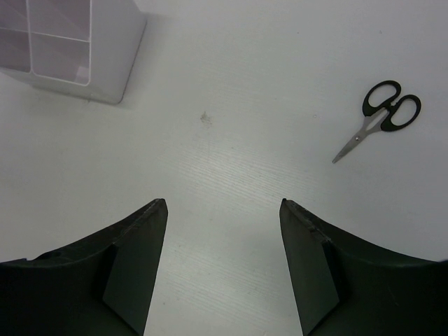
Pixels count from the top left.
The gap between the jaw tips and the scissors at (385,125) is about 0.27 meters.
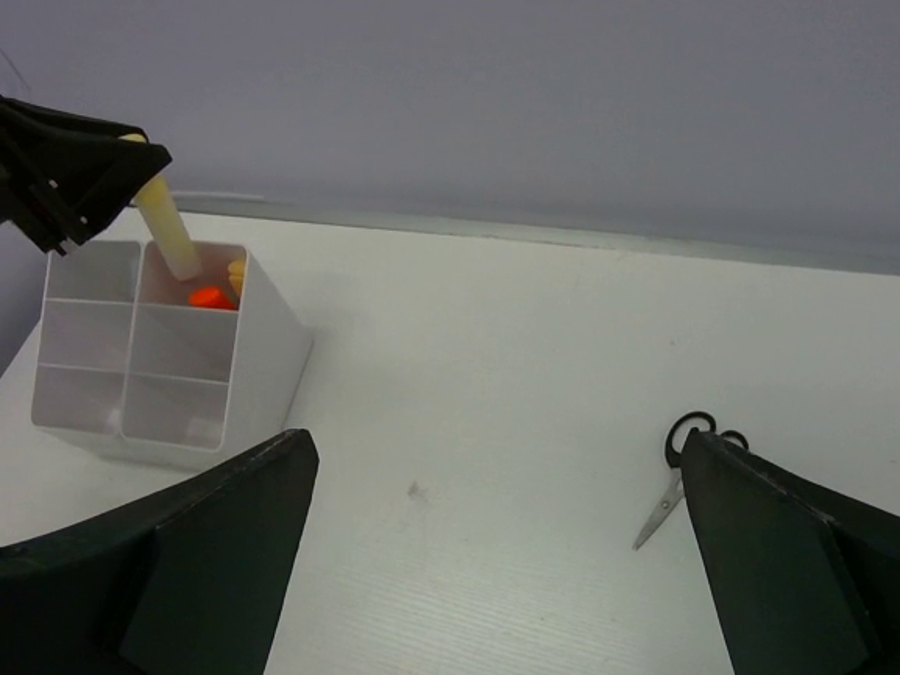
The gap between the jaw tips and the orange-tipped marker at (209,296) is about 0.41 meters.
